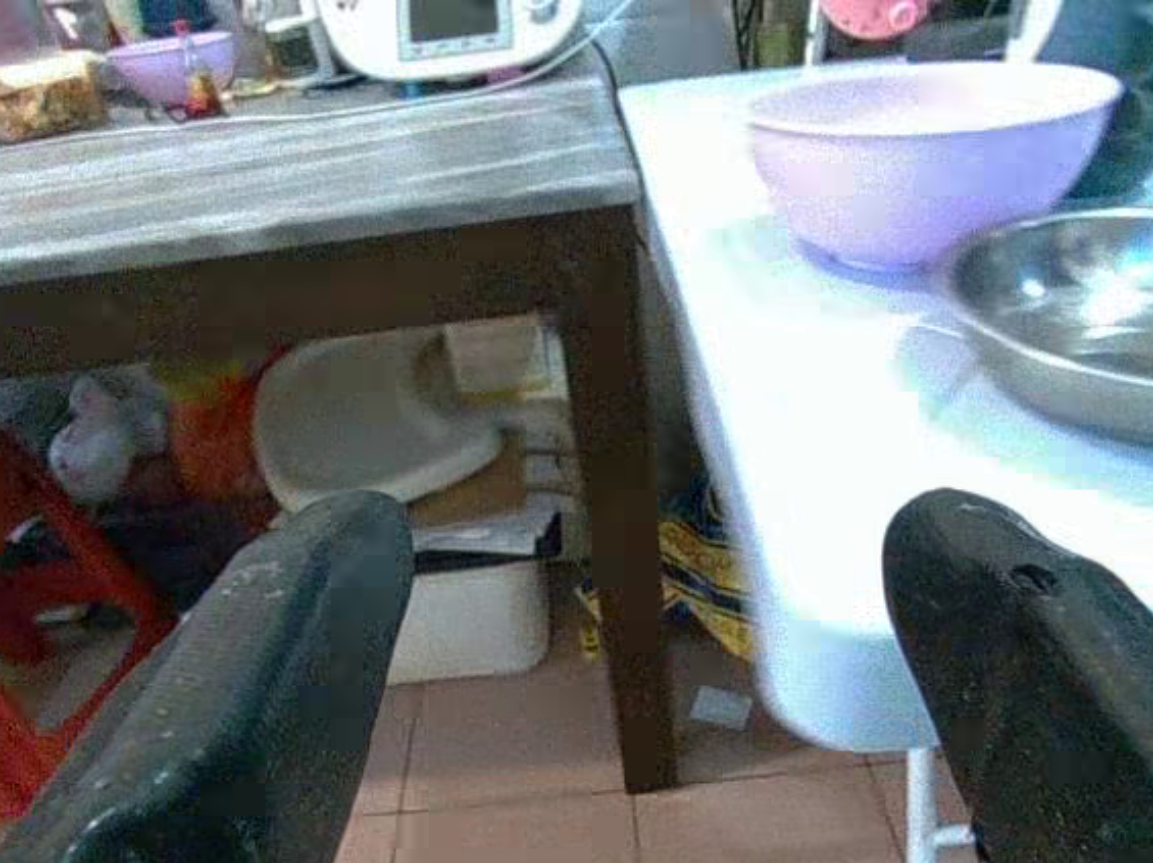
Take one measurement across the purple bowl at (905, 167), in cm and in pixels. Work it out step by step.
Physical span ≈ 12.2 cm
Edge pixels: (759, 174), (1090, 159)
Span in pixels = √((1090 − 759)² + (174 − 159)²) = 331 px
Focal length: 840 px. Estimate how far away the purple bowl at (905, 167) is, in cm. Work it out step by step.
Distance = focal length × physical span ÷ span in pixels = 840 × 12.2 ÷ 331 = 31.0 cm
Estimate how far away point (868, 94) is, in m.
0.394
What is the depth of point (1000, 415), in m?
0.246
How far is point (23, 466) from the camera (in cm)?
89.1
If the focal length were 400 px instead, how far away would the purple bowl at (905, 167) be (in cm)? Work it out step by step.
Distance = focal length × physical span ÷ span in pixels = 400 × 12.2 ÷ 331 = 14.7 cm
